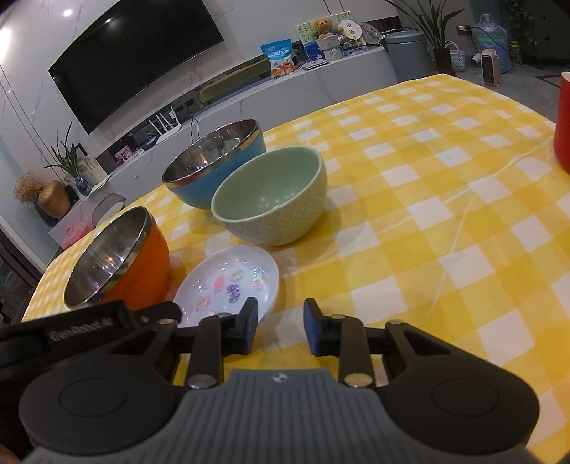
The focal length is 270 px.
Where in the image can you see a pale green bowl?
[272,200]

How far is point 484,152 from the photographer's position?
195 millimetres

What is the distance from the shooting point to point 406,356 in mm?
64

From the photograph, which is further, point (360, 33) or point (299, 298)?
point (360, 33)

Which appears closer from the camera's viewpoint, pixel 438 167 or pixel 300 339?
pixel 300 339

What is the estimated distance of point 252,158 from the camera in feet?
0.837

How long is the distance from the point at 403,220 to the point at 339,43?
1.602 metres

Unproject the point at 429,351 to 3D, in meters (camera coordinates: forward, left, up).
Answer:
(0.070, -0.047, -0.035)

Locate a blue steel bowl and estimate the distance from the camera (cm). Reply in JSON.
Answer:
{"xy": [217, 160], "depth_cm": 23.3}

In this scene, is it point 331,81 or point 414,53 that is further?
point 331,81

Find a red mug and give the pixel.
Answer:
[563, 121]

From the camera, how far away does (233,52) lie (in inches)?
53.26

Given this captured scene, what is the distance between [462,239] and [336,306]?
99mm

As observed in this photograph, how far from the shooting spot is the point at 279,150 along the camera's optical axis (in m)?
0.232

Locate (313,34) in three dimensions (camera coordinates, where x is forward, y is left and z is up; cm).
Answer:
(128.0, -20.1, 126.7)

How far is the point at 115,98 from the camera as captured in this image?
4.386 ft

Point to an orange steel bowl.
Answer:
[117,260]

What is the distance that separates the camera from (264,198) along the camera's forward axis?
0.245 meters

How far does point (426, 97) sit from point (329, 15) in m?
1.502

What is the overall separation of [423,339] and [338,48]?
1709mm

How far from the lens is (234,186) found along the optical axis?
236 millimetres
